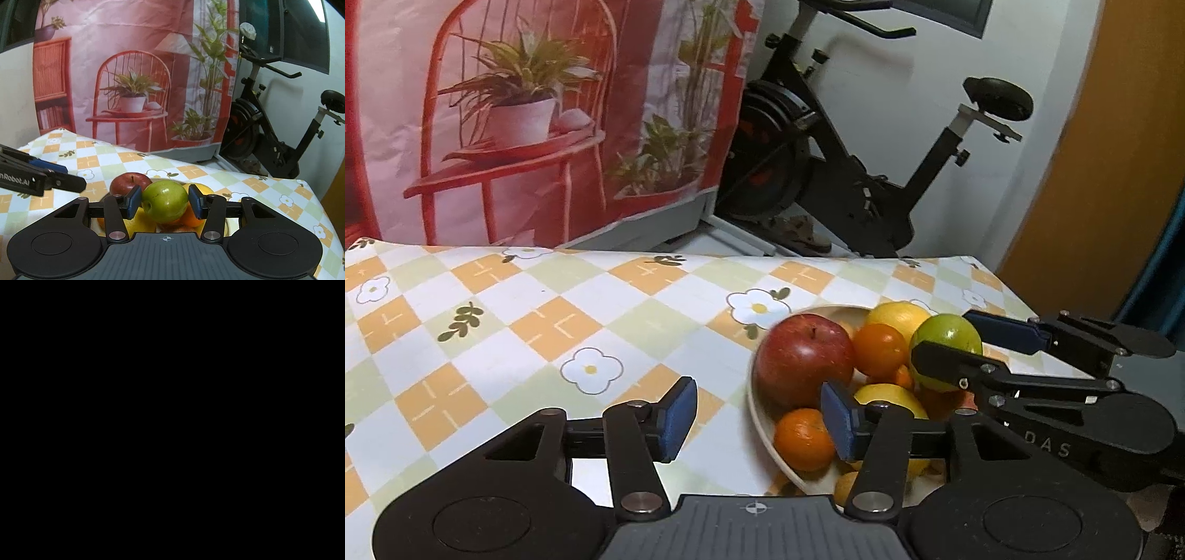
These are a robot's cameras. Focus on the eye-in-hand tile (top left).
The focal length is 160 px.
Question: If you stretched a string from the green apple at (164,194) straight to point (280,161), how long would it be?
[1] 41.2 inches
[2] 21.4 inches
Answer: [1] 41.2 inches

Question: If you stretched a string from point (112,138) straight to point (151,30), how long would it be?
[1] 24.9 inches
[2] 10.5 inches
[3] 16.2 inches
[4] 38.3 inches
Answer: [1] 24.9 inches

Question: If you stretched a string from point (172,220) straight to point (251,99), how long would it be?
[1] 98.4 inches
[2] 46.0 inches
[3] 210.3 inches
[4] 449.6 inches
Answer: [2] 46.0 inches

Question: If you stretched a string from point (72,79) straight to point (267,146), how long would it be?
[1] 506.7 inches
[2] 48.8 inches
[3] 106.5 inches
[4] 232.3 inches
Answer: [2] 48.8 inches

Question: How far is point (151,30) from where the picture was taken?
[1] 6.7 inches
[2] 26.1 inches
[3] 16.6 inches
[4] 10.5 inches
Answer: [2] 26.1 inches

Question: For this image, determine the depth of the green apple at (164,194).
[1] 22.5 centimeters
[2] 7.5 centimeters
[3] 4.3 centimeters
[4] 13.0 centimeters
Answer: [4] 13.0 centimeters

